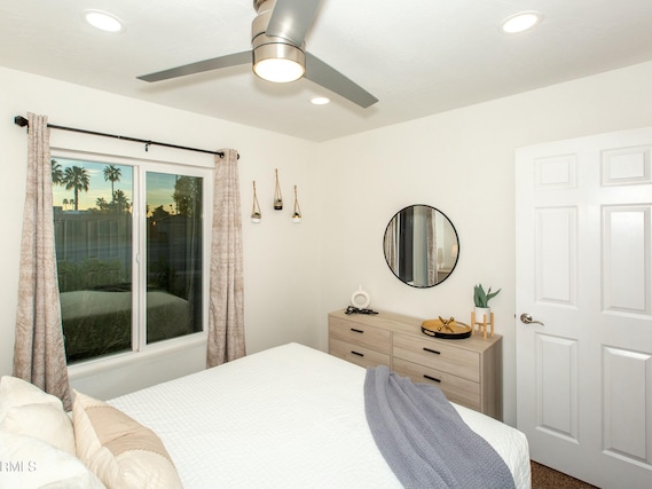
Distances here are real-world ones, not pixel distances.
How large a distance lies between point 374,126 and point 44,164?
2.59 meters

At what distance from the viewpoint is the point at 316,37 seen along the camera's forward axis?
181cm

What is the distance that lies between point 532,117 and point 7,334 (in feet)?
12.3

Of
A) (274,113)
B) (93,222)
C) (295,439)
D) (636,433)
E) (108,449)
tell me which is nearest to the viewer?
(108,449)

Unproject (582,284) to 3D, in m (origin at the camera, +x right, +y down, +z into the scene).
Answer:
(1.61, 0.25, 2.26)

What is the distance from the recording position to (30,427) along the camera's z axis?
44.2 inches

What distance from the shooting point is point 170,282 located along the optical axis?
2998 millimetres

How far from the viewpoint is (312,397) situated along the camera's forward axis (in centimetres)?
192

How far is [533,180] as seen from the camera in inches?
95.6

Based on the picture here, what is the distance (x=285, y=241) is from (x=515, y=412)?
2.49 m

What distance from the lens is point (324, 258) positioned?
403 centimetres

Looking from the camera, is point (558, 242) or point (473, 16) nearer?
point (473, 16)

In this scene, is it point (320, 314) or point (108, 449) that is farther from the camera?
point (320, 314)

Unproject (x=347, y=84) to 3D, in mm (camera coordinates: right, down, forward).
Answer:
(98, -730, 1620)

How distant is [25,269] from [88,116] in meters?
1.11

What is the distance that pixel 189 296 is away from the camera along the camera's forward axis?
123 inches

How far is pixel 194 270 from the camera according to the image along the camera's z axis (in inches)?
124

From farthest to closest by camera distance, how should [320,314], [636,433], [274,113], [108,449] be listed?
[320,314] → [274,113] → [636,433] → [108,449]

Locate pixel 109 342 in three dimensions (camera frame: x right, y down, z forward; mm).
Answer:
(-1635, 743, 2664)

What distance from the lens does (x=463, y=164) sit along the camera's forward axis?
2916 millimetres

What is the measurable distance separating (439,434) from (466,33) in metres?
1.91

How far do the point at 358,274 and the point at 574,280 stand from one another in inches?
74.4

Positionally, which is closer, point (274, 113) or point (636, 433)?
point (636, 433)
